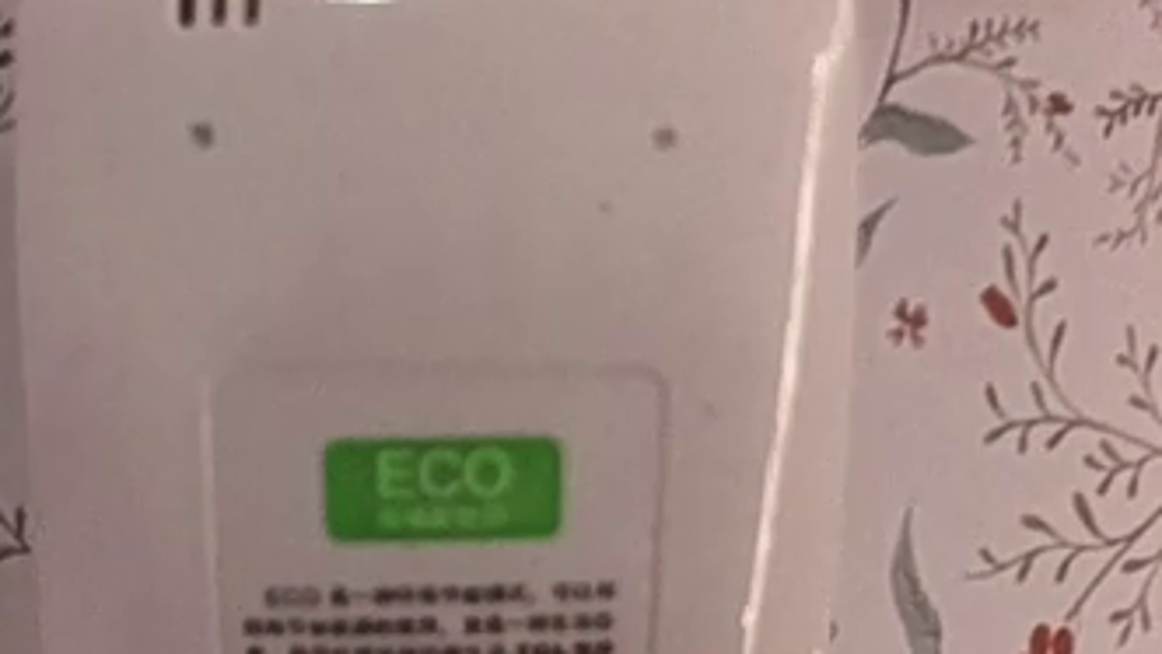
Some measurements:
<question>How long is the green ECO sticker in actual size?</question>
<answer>1.5 cm</answer>
